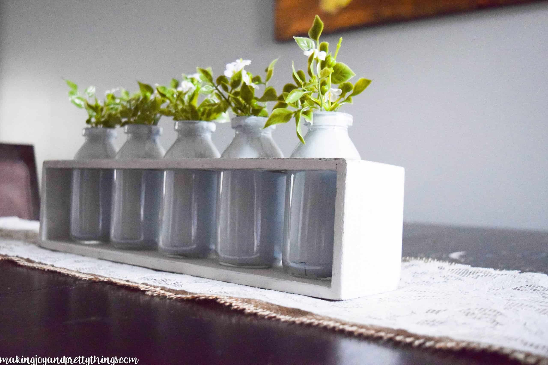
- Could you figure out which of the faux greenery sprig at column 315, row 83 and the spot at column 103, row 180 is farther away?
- the spot at column 103, row 180
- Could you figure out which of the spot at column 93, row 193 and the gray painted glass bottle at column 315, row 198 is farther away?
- the spot at column 93, row 193
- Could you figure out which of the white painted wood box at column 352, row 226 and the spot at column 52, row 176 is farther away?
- the spot at column 52, row 176
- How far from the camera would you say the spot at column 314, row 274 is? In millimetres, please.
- 641 mm
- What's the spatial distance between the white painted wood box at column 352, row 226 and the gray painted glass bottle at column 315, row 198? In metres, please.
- 0.042 m
